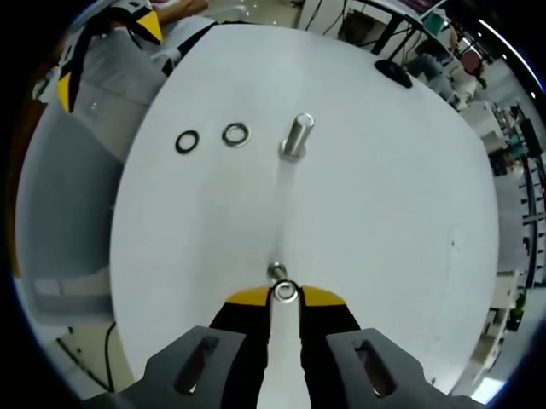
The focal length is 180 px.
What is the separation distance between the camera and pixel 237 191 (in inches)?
7.76

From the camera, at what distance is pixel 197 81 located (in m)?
0.218

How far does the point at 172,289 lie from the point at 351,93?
39.5 centimetres

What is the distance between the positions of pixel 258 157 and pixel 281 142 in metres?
0.035

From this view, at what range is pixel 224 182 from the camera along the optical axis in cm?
19.7

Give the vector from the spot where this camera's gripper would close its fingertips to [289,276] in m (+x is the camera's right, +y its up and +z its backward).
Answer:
(0.006, -0.016, -0.064)

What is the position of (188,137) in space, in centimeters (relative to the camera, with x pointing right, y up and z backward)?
(-12.0, 8.9, -20.0)

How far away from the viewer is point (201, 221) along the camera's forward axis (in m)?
0.186

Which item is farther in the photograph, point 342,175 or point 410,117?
point 410,117

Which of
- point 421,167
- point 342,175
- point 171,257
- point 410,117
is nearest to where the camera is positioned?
point 171,257

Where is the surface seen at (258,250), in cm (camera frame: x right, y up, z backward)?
(-2.3, -4.8, -19.0)

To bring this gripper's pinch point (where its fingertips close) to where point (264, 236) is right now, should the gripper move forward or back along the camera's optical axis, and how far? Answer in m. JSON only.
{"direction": "forward", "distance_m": 0.067}

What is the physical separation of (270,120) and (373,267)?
0.774 ft

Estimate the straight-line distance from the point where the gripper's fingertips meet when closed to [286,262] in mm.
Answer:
66

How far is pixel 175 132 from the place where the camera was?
19.9cm

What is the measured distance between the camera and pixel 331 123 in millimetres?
231

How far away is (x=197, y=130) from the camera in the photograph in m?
0.203

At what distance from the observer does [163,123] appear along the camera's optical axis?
199mm

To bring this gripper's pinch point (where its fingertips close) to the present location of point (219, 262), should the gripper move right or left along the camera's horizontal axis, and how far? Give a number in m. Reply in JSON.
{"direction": "left", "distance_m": 0.070}

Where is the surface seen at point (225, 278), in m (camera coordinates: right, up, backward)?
(-0.060, -0.079, -0.179)

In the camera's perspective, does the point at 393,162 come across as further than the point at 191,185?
Yes

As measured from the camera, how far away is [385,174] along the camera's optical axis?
229 millimetres

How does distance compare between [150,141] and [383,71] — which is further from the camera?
[383,71]

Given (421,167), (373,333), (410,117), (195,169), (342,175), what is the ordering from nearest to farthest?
(373,333) → (195,169) → (342,175) → (421,167) → (410,117)

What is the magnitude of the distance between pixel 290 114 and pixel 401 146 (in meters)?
0.195

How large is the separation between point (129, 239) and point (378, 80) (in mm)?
524

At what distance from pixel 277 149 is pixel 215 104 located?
0.379ft
